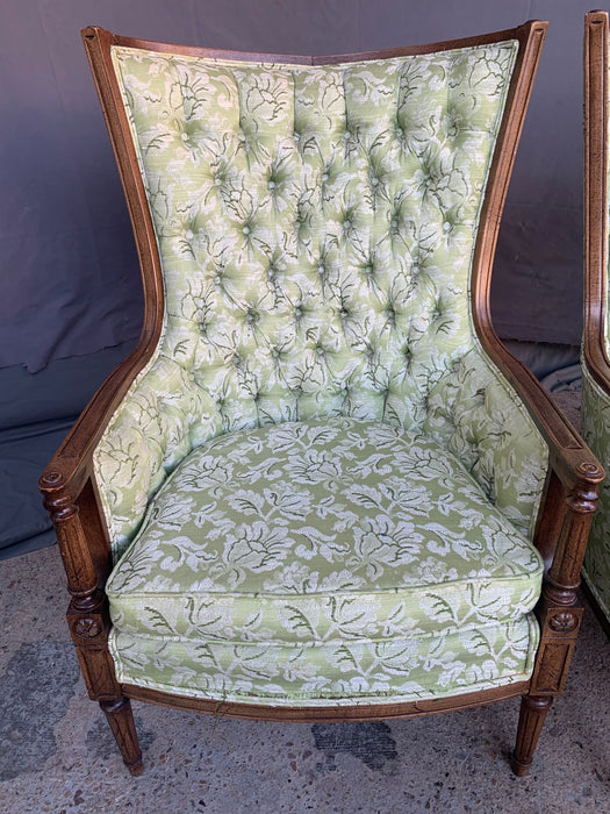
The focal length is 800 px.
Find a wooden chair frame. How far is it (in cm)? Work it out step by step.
Location: (92, 422)
Endpoints: (266, 56), (359, 719)
Size in pixels = √((359 − 266)² + (719 − 56)²) = 669 px
True size ≈ 89.1 cm
Depth = focal length × true size ÷ size in pixels = 800 × 89.1 ÷ 669 = 106.5 cm
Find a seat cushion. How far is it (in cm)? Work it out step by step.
Location: (323, 568)
Endpoints: (114, 571), (539, 564)
Size in pixels = √((539 − 114)² + (571 − 564)²) = 425 px
True size ≈ 56.3 cm
Depth = focal length × true size ÷ size in pixels = 800 × 56.3 ÷ 425 = 106.0 cm
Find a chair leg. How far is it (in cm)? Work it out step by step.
Location: (529, 730)
Endpoints: (517, 776), (538, 695)
Size in pixels = √((538 − 517)² + (776 − 695)²) = 84 px
True size ≈ 11.8 cm
Depth = focal length × true size ÷ size in pixels = 800 × 11.8 ÷ 84 = 112.4 cm
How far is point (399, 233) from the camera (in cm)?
135.2
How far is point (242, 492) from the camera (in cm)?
117.7
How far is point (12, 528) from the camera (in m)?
1.68
